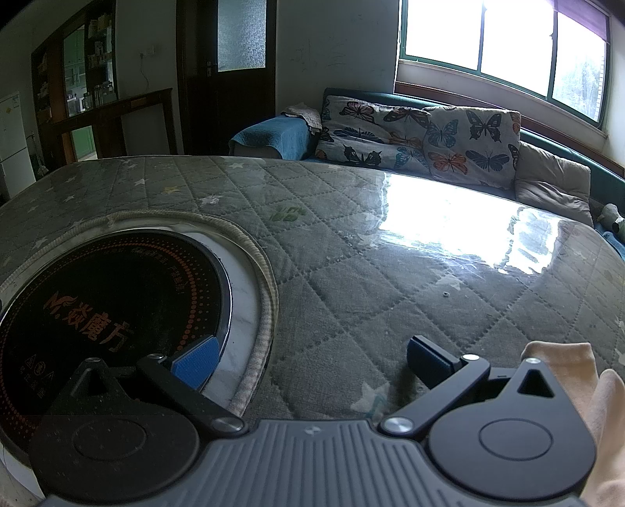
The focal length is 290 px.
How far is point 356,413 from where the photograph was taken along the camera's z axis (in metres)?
0.125

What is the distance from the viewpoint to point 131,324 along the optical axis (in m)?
0.163

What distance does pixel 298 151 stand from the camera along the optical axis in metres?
1.284

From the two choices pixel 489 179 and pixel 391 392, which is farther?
pixel 489 179

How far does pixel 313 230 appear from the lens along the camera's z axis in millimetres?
248

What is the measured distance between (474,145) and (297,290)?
155.0cm

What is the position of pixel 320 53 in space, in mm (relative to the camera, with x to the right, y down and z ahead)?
(40, -1374, 1449)

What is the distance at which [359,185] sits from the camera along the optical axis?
332 millimetres

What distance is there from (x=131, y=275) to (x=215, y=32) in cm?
254.0

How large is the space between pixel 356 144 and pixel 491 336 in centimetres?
138.3

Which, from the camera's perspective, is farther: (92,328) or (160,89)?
(160,89)

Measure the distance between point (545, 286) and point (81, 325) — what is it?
37.8 centimetres

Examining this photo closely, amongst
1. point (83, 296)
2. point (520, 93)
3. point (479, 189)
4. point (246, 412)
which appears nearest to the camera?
point (246, 412)

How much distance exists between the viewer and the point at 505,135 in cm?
120.5

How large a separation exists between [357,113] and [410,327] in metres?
1.547

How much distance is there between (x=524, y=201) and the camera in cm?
119.2

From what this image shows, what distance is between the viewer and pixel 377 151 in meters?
1.340

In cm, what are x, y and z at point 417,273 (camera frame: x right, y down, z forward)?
(7.7, 0.2, 20.7)

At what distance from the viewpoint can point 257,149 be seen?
1071 millimetres

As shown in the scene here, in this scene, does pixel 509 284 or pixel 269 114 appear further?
pixel 269 114

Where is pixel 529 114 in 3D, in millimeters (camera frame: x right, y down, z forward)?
(1726, -1256, 1584)

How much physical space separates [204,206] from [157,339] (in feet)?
0.558

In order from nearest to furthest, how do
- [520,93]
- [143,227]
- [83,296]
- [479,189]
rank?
[83,296] < [143,227] < [479,189] < [520,93]
